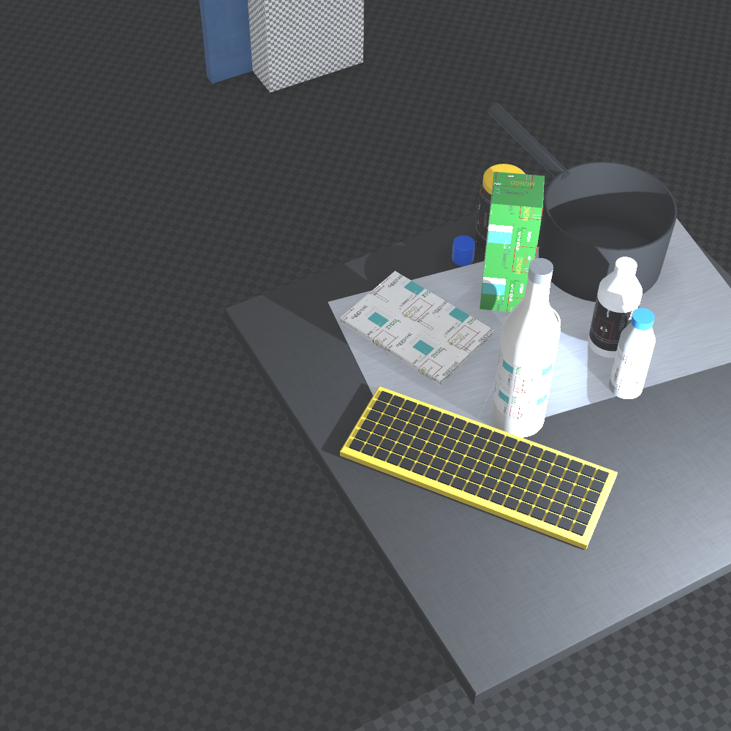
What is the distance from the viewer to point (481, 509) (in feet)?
5.678

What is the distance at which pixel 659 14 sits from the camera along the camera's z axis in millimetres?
3963

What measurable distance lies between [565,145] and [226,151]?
0.932 meters

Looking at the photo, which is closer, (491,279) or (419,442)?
(419,442)

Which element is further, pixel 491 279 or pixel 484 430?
pixel 491 279

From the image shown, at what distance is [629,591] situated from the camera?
1.654 meters

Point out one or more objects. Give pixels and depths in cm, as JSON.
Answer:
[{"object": "bottle", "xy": [633, 355], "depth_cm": 179.1}, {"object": "cylinder", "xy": [463, 250], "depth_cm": 200.8}]

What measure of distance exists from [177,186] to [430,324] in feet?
5.445

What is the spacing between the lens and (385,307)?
196.2 cm

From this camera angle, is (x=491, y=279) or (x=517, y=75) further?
(x=517, y=75)

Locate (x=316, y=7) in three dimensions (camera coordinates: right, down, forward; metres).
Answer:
(-0.134, -0.988, 3.564)

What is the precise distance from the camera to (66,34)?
12.696 feet

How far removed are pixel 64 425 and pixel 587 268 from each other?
56.14 inches

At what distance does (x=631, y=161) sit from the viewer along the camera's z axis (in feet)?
11.523

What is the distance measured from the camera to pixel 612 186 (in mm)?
2057

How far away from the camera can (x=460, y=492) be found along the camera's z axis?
173.5 centimetres

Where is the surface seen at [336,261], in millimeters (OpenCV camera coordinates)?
(-73, -262, 3253)

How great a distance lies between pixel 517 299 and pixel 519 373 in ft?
0.858
